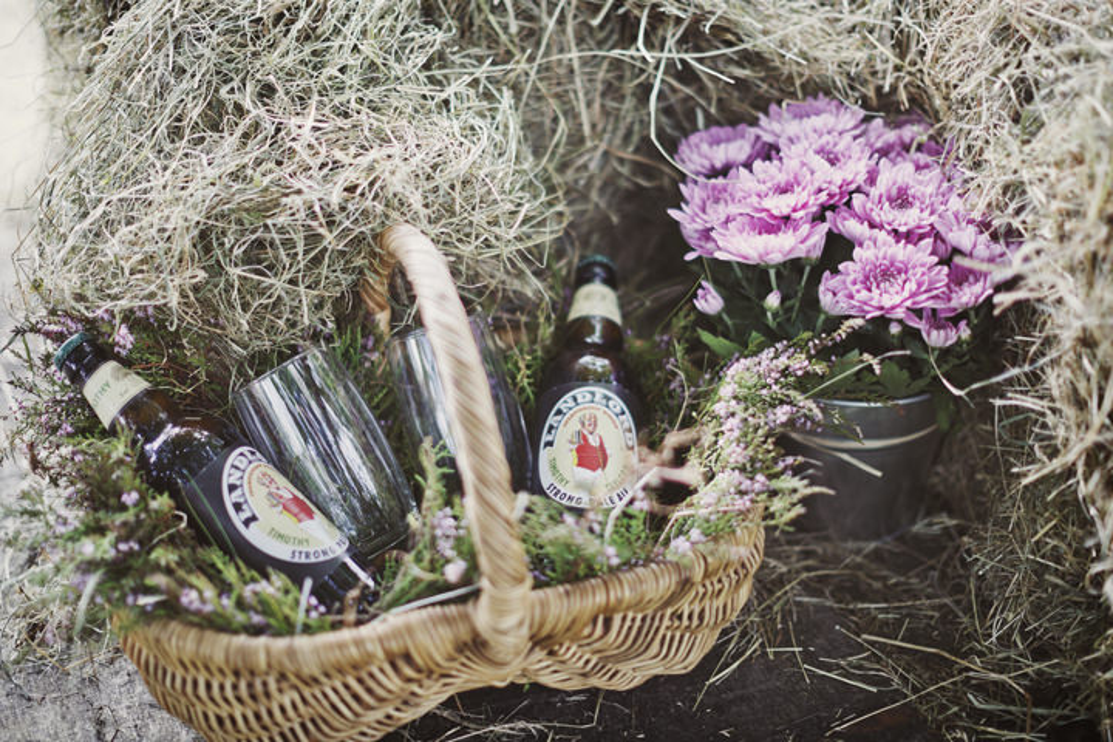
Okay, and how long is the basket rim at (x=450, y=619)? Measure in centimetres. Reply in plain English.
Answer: At full length, the basket rim at (x=450, y=619) measures close to 35.2cm.
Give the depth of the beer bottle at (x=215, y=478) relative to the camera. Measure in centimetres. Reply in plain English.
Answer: The distance from the camera to the beer bottle at (x=215, y=478) comes out to 60.3cm.
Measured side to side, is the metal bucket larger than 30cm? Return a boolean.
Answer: False
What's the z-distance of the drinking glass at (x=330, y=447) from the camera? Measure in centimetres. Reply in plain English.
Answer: From where the picture was taken, the drinking glass at (x=330, y=447) is about 66.5cm away.
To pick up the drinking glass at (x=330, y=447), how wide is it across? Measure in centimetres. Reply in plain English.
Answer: The real width of the drinking glass at (x=330, y=447) is roughly 7.3cm.
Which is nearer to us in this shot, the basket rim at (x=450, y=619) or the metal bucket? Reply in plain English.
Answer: Comparing the basket rim at (x=450, y=619) and the metal bucket, the smaller distance from the camera belongs to the basket rim.
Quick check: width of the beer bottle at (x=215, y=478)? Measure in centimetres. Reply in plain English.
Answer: The width of the beer bottle at (x=215, y=478) is 5.9cm.
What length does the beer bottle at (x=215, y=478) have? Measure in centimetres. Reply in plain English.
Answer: The actual length of the beer bottle at (x=215, y=478) is close to 25.6cm.
